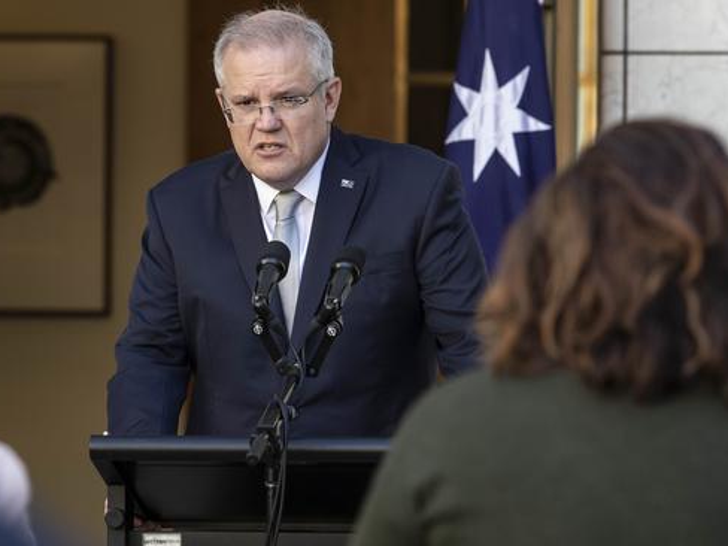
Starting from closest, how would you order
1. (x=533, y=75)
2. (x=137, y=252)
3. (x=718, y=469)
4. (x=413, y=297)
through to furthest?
(x=718, y=469) → (x=413, y=297) → (x=533, y=75) → (x=137, y=252)

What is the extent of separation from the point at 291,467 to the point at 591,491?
235cm

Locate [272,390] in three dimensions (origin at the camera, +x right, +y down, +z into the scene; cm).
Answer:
(-17, 22, 678)

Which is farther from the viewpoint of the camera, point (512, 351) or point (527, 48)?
point (527, 48)

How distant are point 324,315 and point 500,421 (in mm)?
2223

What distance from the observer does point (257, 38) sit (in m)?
6.87

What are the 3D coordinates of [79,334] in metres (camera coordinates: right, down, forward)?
(-1.26, 0.27, 15.78)

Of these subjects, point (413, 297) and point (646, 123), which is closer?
point (646, 123)

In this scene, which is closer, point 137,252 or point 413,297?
point 413,297

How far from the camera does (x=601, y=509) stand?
3004mm

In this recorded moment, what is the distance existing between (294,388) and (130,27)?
33.7 ft

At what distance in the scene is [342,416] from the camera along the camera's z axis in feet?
22.3

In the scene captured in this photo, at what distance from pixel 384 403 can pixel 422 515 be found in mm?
3768

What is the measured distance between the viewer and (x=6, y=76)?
51.4 feet

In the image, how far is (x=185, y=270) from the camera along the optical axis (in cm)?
690

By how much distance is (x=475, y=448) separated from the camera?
3.05 metres

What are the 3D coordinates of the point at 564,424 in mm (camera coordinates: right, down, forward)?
(171, 129, 3037)

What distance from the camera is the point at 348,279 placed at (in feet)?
17.5

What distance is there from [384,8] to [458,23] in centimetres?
70

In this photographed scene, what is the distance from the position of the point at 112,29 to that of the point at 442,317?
8.99m

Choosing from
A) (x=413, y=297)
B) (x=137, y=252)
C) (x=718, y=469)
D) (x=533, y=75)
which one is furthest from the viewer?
(x=137, y=252)

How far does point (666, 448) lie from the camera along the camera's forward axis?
3001 millimetres

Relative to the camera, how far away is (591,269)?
3.10 m
